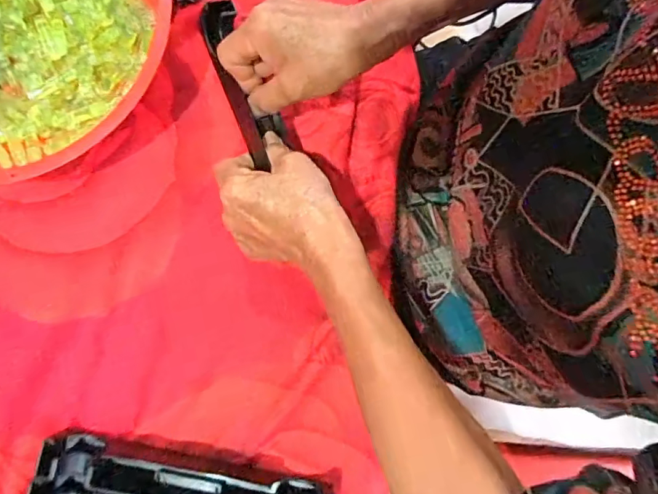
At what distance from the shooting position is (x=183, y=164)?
1.207 ft

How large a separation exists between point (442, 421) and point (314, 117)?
0.24m

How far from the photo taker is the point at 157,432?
34.4 centimetres

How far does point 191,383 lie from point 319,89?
23.0cm

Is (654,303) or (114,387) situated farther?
(114,387)

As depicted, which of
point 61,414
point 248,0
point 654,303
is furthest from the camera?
point 248,0

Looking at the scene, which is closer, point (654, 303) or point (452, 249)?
point (654, 303)

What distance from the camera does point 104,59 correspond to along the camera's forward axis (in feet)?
1.14

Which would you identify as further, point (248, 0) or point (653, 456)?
point (248, 0)

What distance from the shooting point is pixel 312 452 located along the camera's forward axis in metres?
0.35

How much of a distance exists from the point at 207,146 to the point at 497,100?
8.70 inches

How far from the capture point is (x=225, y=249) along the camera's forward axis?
1.204 feet

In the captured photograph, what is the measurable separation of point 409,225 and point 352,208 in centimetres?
4.8

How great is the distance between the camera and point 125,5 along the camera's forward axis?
0.34m

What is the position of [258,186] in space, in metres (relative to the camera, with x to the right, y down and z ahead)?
(-0.046, -0.041, 0.299)

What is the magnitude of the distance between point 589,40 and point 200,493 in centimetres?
35.8

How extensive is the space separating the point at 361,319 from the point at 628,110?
0.16 m

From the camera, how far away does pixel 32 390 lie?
344 mm

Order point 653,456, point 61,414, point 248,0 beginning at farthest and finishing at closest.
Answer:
point 248,0, point 61,414, point 653,456

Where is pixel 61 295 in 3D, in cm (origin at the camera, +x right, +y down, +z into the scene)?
(-20.3, 3.5, 34.9)

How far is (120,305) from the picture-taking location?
1.150 feet

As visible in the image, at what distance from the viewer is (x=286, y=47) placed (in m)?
0.29

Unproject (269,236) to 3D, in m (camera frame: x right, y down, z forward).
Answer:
(-0.040, -0.008, 0.306)
